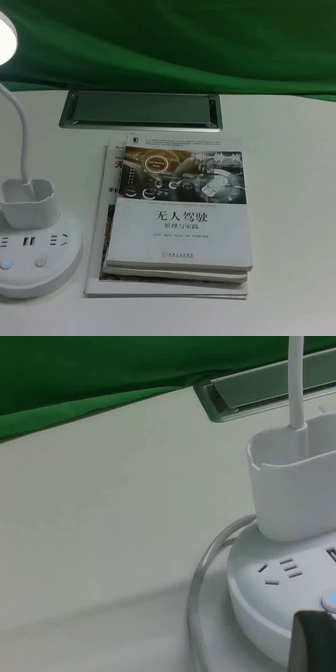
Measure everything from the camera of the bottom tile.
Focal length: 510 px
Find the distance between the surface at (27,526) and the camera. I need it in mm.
463
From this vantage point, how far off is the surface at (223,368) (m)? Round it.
0.64
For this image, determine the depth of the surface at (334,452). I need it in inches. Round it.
11
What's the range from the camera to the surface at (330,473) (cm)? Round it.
29
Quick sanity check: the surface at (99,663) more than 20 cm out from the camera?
Yes
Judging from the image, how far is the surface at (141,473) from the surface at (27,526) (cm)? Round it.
12
